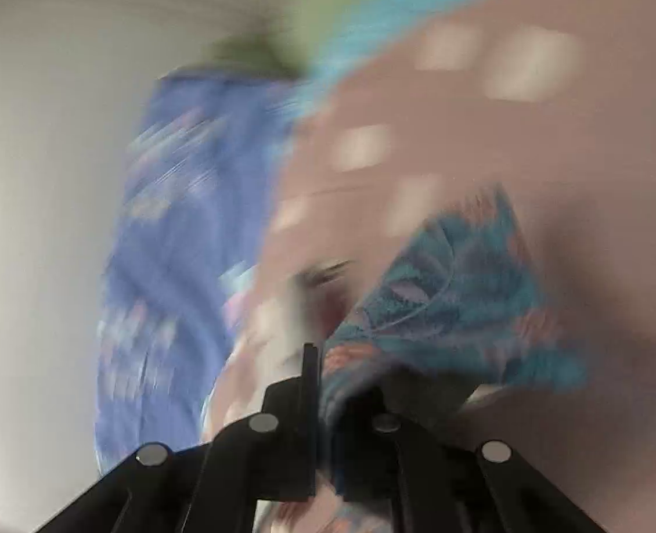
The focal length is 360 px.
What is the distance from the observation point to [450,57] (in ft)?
1.01

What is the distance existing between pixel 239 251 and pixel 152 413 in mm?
624

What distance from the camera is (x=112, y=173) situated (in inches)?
41.78

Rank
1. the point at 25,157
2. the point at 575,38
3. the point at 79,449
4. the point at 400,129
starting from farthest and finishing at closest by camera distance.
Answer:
the point at 79,449, the point at 25,157, the point at 400,129, the point at 575,38

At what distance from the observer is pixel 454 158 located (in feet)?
0.93

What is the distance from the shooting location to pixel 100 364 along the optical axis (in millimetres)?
998

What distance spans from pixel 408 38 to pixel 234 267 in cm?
73.0

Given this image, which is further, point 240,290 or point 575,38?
point 240,290

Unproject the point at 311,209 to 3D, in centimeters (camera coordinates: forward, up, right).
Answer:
(55.1, 8.8, -2.5)

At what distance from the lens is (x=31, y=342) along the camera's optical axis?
1.00m

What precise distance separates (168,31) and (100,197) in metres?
0.69

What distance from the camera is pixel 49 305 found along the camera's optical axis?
3.334 feet

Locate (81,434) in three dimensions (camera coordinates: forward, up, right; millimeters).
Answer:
(1086, -693, -1000)

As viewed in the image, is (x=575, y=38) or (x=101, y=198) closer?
(x=575, y=38)

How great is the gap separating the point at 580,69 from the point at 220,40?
1.20 m

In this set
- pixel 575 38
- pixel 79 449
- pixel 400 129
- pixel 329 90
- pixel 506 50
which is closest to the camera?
pixel 575 38

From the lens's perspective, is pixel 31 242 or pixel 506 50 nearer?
pixel 506 50

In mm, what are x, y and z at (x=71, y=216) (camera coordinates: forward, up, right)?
(1022, 176, -905)

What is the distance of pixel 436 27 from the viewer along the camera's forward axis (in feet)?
1.13

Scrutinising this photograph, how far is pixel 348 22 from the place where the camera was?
1.775ft

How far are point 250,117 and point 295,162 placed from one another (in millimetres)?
408

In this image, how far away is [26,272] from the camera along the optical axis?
97.4 centimetres

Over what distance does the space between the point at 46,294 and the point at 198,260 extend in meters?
0.67
